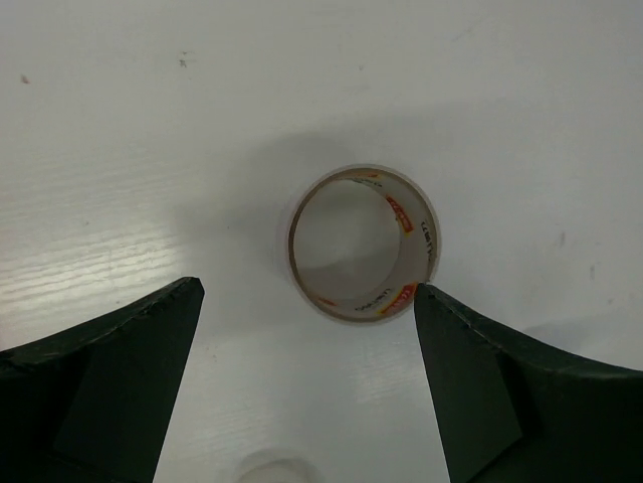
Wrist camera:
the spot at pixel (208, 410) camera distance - 23.9 centimeters
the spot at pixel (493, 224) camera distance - 27.0 centimeters
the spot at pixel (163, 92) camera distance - 22.1 centimeters
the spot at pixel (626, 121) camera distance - 28.6 centimeters
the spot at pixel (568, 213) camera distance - 28.1 centimeters
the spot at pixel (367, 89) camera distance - 24.5 centimeters
